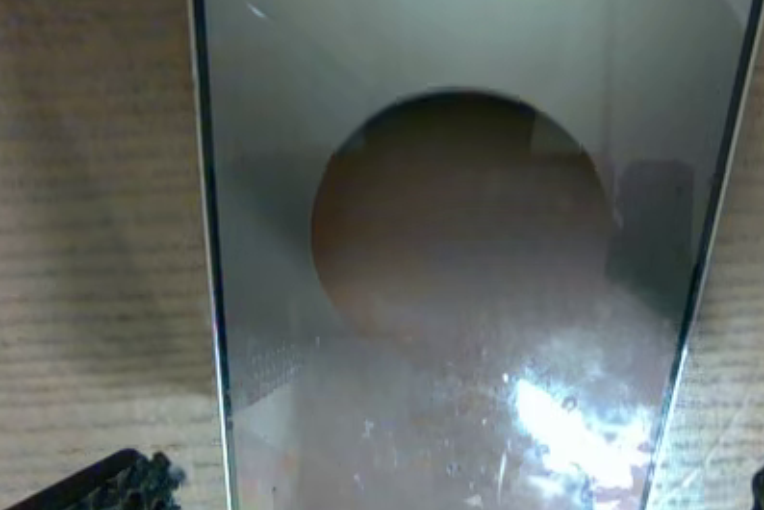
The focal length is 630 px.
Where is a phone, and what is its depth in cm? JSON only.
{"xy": [472, 77], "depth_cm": 9.3}
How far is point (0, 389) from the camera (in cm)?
11.3
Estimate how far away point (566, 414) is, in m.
0.112
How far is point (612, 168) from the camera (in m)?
0.099
